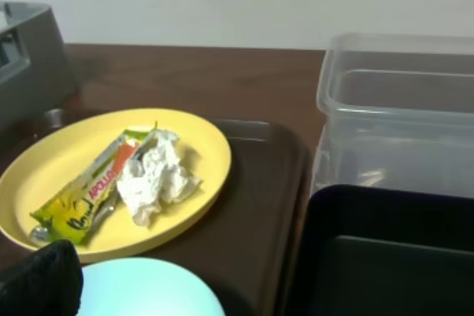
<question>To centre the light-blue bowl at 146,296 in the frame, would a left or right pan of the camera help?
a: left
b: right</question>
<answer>a</answer>
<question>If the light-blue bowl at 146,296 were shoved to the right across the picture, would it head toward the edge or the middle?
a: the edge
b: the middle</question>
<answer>b</answer>
